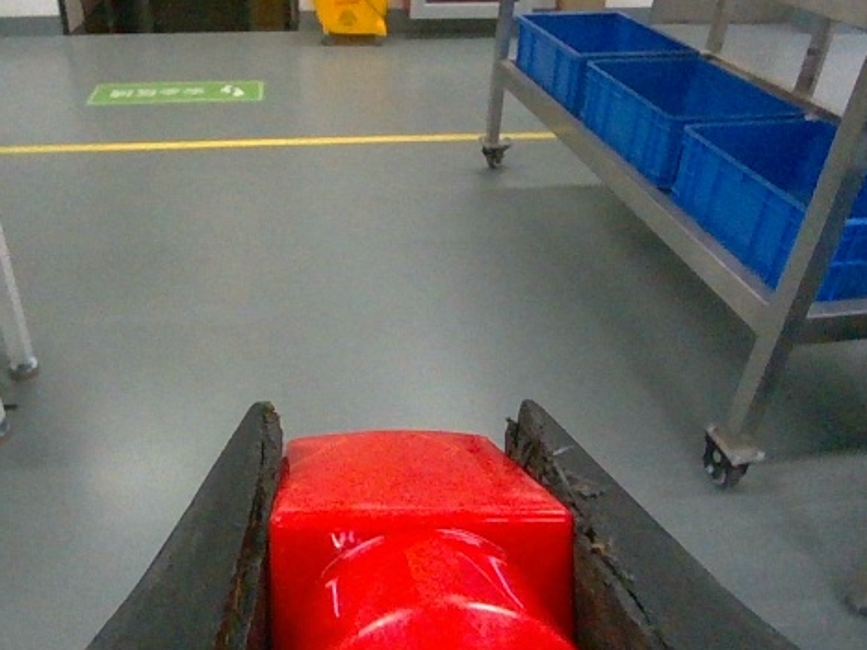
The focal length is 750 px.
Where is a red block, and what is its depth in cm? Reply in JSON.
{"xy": [420, 548], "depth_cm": 7.4}
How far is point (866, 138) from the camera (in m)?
1.039
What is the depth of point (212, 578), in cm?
6.6
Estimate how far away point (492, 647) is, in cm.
6.4
